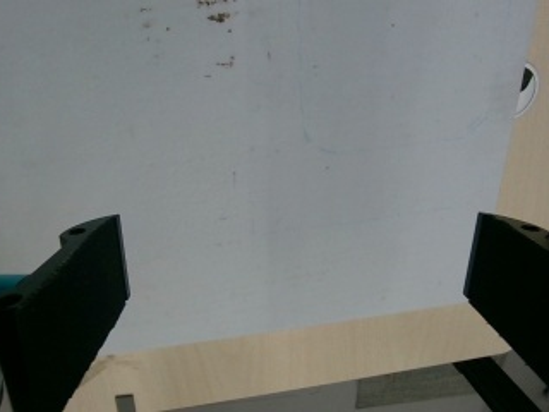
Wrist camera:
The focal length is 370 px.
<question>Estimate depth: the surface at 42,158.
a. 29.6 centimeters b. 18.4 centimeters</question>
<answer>a</answer>
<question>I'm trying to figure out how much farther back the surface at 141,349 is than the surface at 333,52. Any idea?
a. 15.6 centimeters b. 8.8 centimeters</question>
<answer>b</answer>
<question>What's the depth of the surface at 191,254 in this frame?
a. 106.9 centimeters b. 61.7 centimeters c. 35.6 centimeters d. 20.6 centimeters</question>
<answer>c</answer>
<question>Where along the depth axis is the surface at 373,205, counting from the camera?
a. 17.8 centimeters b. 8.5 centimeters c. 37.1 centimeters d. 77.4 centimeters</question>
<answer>c</answer>
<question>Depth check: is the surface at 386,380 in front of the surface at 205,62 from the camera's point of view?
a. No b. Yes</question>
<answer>a</answer>
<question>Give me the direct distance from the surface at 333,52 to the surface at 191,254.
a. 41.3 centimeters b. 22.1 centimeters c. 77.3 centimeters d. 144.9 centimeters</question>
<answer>b</answer>
